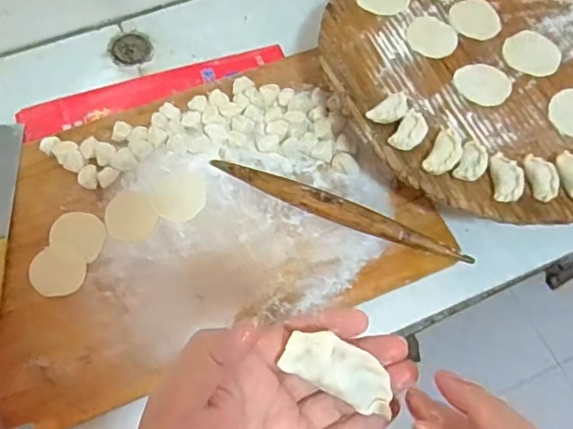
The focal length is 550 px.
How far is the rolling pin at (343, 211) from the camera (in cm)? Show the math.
Edges: (212, 161), (474, 262)
Real size ≈ 34.7 cm
Size in pixels = √((474 - 212)² + (262 - 161)²) = 281 px
Depth = focal length × real size / size in pixels = 550 × 34.7 / 281 = 67.9 cm
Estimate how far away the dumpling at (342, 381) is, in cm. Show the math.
Edges: (287, 340), (392, 399)
Real size ≈ 5.7 cm
Size in pixels = √((392 - 287)² + (399 - 340)²) = 120 px
Depth = focal length × real size / size in pixels = 550 × 5.7 / 120 = 26.1 cm
